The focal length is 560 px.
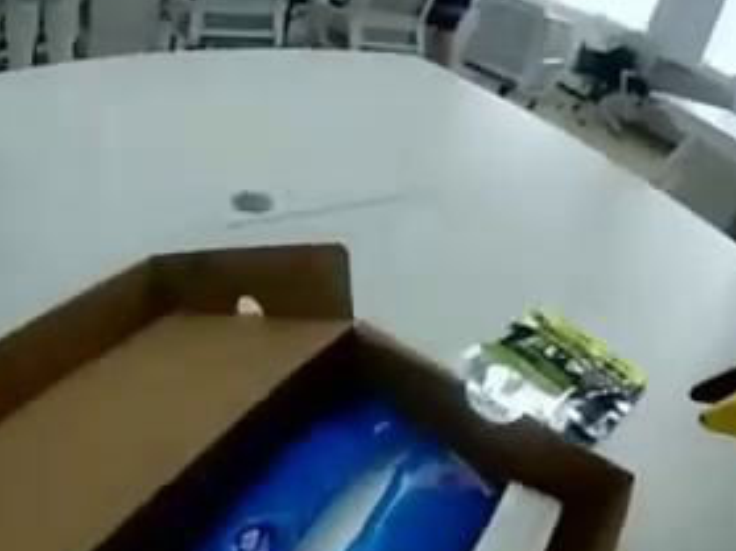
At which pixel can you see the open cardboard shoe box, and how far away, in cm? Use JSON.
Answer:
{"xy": [54, 491], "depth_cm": 18.4}

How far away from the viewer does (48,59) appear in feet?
7.425

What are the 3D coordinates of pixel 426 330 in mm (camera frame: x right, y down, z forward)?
(43, 41, 418)

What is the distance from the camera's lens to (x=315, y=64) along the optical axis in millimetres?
995

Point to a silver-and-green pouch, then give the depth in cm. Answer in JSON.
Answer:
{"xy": [555, 367], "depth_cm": 40.9}

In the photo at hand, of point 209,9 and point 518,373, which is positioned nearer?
point 518,373

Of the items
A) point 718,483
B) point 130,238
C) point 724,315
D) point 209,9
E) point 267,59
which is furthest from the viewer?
point 209,9

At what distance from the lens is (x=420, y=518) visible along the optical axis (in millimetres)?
216

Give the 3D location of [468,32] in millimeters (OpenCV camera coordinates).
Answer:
(665, -1722, 3641)

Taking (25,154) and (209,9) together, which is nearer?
(25,154)

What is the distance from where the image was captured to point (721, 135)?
6.184 ft

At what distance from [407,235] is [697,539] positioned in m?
0.363

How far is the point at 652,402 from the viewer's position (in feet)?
1.313

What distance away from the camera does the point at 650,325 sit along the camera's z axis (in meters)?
0.494

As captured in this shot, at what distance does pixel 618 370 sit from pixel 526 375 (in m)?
0.092

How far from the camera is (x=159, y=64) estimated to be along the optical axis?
0.861 m

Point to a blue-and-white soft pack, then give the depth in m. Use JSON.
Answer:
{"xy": [344, 518], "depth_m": 0.210}

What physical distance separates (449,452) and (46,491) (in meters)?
0.184

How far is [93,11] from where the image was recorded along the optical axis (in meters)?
2.488

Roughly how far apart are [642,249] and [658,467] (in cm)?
36.8
